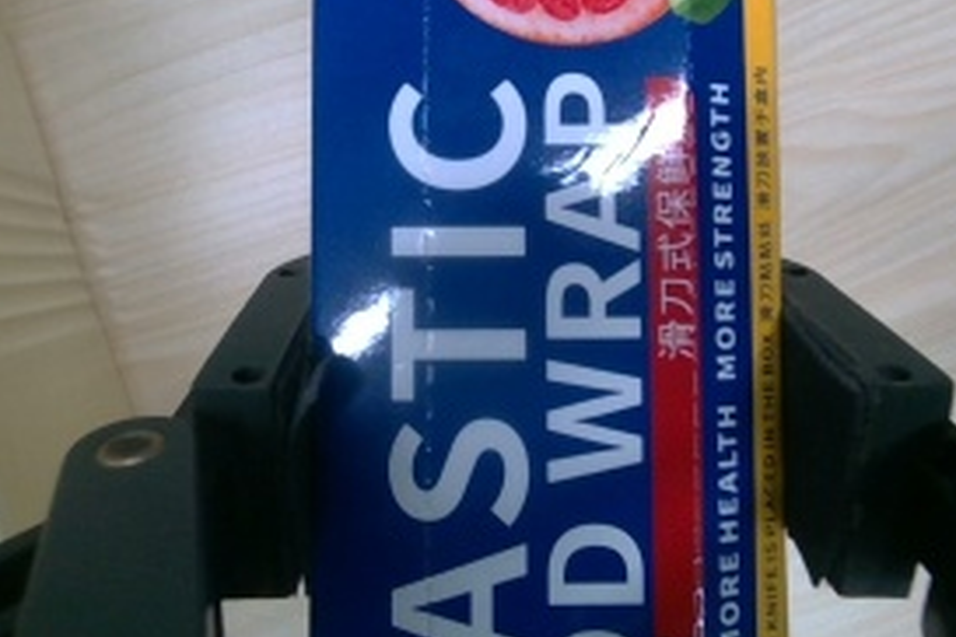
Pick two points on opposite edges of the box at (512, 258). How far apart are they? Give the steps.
Physical size ≈ 5.1 cm
Endpoints: (316, 258), (775, 258)
Size in the image = 775 − 316 = 459 px
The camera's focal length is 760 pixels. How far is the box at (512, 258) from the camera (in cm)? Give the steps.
Distance = focal length × physical size ÷ size in the image = 760 × 5.1 ÷ 459 = 8.4 cm
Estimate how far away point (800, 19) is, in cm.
33.5
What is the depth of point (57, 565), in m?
0.054
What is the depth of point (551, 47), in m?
0.086
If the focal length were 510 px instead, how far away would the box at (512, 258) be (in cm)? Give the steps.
Distance = focal length × physical size ÷ size in the image = 510 × 5.1 ÷ 459 = 5.7 cm
